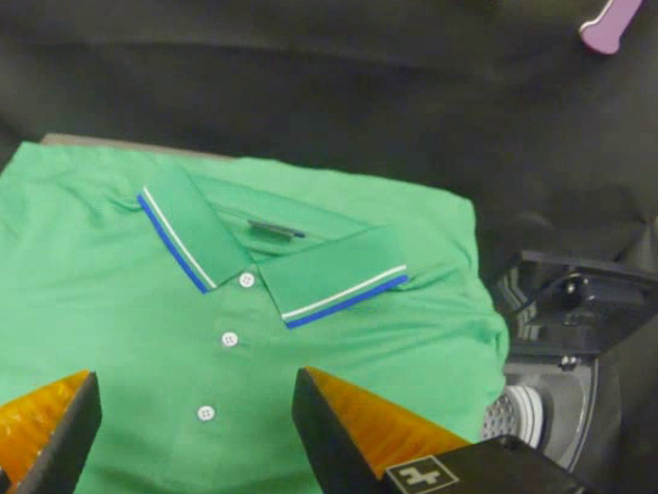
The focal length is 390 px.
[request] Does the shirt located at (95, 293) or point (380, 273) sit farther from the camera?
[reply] Point (380, 273) is farther.
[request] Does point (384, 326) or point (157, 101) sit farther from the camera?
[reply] Point (157, 101) is farther.
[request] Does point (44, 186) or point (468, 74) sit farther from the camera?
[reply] Point (468, 74) is farther.
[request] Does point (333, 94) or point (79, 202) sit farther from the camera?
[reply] Point (333, 94) is farther.
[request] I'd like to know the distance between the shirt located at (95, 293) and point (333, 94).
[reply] Best guess: 0.547m.
